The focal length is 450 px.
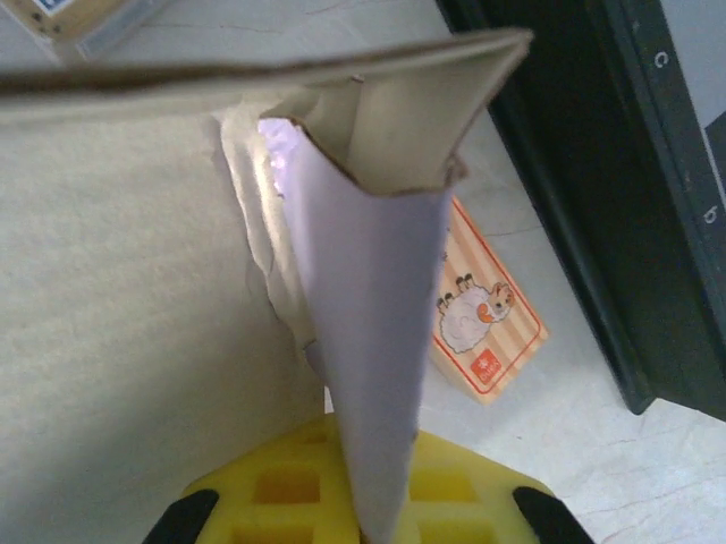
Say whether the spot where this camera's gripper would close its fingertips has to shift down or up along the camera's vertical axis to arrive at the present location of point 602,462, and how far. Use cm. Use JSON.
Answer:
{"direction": "down", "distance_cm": 3.5}

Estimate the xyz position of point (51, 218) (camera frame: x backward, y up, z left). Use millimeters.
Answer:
(-92, 12, 64)

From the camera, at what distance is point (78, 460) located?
9.9 cm

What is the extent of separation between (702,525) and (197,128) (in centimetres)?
24.7

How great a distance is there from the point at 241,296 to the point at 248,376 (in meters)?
0.020

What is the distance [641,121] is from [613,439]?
0.120 m

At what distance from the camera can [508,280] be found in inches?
4.67

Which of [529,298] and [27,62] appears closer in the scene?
[27,62]

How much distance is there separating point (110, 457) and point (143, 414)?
12mm

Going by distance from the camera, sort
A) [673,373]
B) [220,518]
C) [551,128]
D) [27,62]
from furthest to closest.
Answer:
[673,373], [551,128], [27,62], [220,518]

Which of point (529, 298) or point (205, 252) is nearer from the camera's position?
point (205, 252)

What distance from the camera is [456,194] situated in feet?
0.414

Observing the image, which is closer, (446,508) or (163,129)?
(446,508)

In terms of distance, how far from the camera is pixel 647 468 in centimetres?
17.2

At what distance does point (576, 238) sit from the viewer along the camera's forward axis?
5.37 inches

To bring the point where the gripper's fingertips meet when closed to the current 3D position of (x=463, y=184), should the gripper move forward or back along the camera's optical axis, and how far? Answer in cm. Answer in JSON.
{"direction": "forward", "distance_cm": 3.4}

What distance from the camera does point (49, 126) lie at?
0.089 m

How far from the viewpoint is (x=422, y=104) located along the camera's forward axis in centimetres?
9.7

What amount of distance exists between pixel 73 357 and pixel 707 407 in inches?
6.91

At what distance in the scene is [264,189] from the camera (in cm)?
9.6

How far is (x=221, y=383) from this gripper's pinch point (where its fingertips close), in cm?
3.8

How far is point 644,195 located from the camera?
0.107 metres

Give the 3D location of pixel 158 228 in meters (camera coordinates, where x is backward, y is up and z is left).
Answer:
(-0.098, 0.010, 0.044)

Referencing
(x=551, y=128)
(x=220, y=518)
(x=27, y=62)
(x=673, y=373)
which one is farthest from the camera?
(x=673, y=373)

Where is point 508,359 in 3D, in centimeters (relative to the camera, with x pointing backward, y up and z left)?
(-12.2, -2.4, -4.1)

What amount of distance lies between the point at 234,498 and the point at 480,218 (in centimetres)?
9.9

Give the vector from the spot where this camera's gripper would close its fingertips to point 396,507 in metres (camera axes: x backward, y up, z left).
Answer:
(0.034, 0.004, -0.004)
